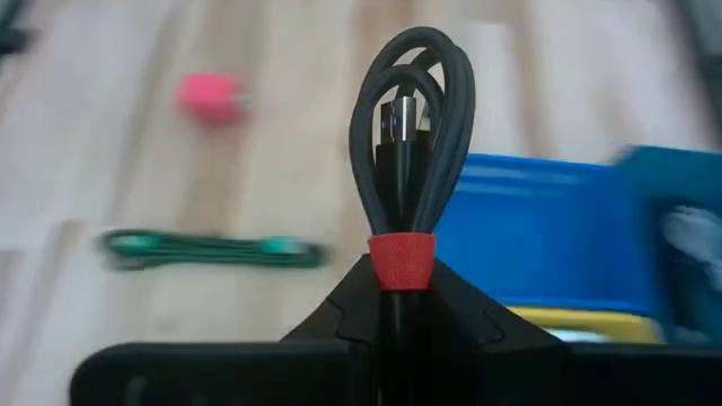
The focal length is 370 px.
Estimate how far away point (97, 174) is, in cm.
30.5
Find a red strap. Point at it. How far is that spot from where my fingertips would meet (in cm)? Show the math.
Where the fingertips would meet: pixel (397, 267), depth ≈ 10.9 cm
Red strap: pixel (402, 249), depth ≈ 8.4 cm
Ahead = object depth - fingertip depth = 8.4 - 10.9 = -2.5 cm
Right of the fingertips ≈ -0.1 cm
Down from the fingertips ≈ -0.8 cm
Straight-line distance = √(ahead² + right² + down²) = √((-2.5)² + (-0.1)² + (-0.8)²) = 2.6 cm
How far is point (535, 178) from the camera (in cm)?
30.9
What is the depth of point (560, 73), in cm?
40.3
